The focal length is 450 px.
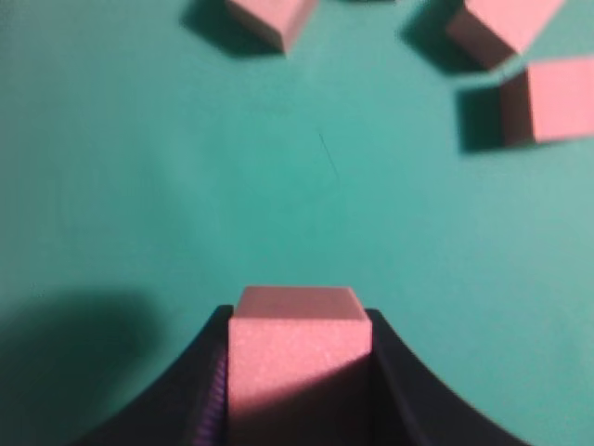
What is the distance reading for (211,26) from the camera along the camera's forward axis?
0.221 metres

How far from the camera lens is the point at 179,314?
0.225m

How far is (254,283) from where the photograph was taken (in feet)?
0.734

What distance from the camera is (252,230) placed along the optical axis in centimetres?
22.3

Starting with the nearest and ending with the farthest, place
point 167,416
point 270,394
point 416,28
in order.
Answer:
point 167,416 → point 270,394 → point 416,28

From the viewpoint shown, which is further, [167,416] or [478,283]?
[478,283]

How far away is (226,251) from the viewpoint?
223mm

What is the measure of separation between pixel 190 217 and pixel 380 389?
151 mm

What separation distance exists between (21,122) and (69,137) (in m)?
0.024

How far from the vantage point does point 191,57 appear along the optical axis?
22.1 cm

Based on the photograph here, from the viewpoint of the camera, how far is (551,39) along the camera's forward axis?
220mm

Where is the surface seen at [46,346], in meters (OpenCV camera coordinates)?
(-0.125, 0.069, 0.227)

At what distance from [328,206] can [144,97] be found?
4.08 inches

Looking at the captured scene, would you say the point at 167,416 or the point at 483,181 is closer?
the point at 167,416

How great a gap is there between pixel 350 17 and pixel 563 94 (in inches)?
3.99

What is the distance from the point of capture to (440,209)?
0.222 metres

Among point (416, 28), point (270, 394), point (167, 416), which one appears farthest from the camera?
point (416, 28)

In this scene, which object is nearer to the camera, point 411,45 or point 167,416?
point 167,416

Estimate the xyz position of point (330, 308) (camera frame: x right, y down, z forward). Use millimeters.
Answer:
(7, 23, 104)

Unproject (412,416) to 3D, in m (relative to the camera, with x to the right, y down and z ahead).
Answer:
(0.018, 0.033, 0.073)

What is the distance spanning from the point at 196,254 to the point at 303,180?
63mm

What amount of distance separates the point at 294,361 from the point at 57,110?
0.189 metres

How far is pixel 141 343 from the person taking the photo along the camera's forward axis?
226mm
